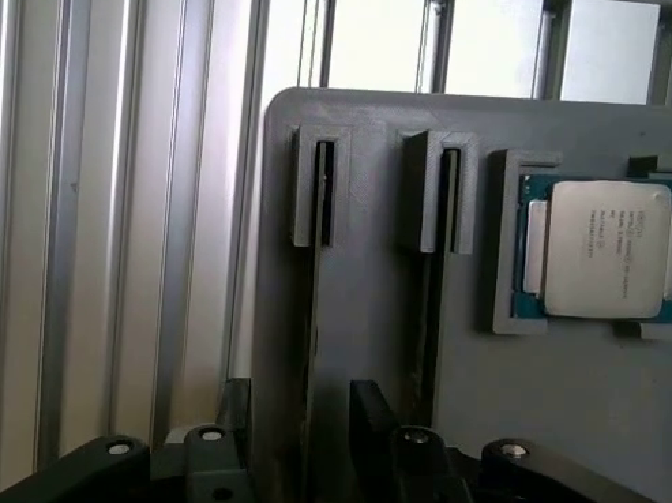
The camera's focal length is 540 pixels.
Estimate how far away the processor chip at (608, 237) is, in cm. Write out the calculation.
Actual span ≈ 4.1 cm
Endpoints: (601, 316), (613, 182)
Apparent span = sqrt((613 - 601)^2 + (316 - 182)^2) = 135 px
Depth = focal length * actual span / apparent span = 540 * 4.1 / 135 = 16.4 cm
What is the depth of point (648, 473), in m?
0.181
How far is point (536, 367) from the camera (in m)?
0.177
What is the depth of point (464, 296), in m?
0.175
